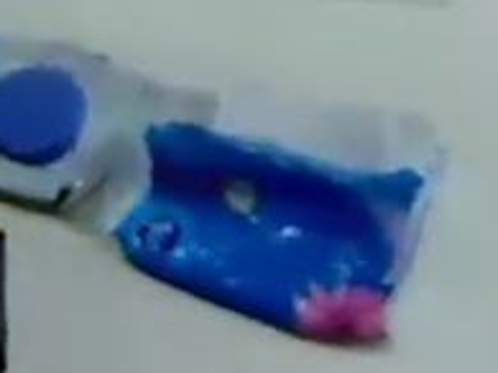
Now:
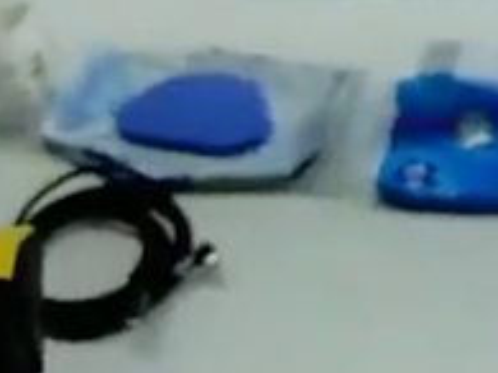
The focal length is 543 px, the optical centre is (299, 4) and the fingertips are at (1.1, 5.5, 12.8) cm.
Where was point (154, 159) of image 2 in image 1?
out of view
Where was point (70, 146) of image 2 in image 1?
out of view
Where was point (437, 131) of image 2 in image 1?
[198, 190]
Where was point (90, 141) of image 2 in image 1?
out of view
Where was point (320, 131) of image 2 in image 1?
[112, 154]
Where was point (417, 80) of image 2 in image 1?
[168, 131]
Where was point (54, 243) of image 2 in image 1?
out of view
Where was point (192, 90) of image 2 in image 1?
[24, 88]
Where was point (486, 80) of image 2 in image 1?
[261, 143]
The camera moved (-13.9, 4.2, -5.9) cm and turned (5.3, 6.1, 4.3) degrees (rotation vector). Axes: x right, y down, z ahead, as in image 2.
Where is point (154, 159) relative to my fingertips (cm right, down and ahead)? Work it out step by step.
Same point in image 1: out of view, so can't triangulate
Estimated depth ≈ 31.6 cm
Right of the camera ≈ -8.9 cm
Down from the camera ≈ 9.6 cm
From the fingertips = (right, down, depth) - fingertips = (-8.9, 9.6, 31.6) - (1.1, 5.5, 12.8) = (-10.0, 4.1, 18.8) cm
Would closing now pinch that exact spot? no
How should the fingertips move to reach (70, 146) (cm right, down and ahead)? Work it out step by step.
Same point in image 1: out of view, so can't triangulate
Estimated depth ≈ 33.0 cm
Right of the camera ≈ -15.3 cm
Down from the camera ≈ 9.5 cm
From the fingertips = (right, down, depth) - fingertips = (-15.3, 9.5, 33.0) - (1.1, 5.5, 12.8) = (-16.4, 4.0, 20.2) cm
Would closing now pinch that exact spot? no
